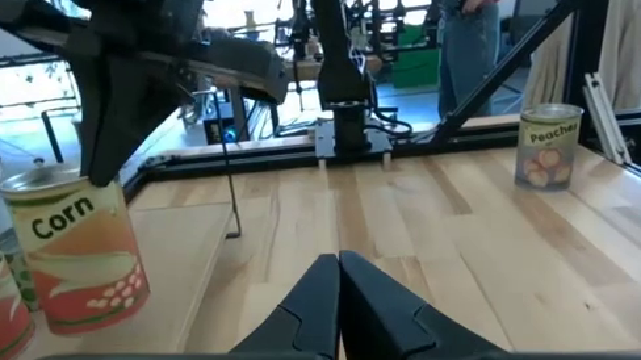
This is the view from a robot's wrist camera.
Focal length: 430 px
From the camera, how far is point <556, 189>?
Answer: About 55.5 centimeters from the camera.
Taking point <449, 176> as the closer one, how much farther is point <491, 121>?
Answer: Depth difference is 14.7 centimeters.
I want to know how far point <59, 294> is from the camera.
Answer: Close to 26.4 centimeters.
Compare the depth of point <185, 139> and point <296, 293>; which is closer to the camera?
Answer: Point <296, 293> is closer to the camera.
How far off is point <59, 294> from point <296, 293>?
Answer: Best guess: 25.3 centimeters.
Estimate the distance between the camera and point <540, 86>.
Answer: I'd estimate 230.1 centimeters.
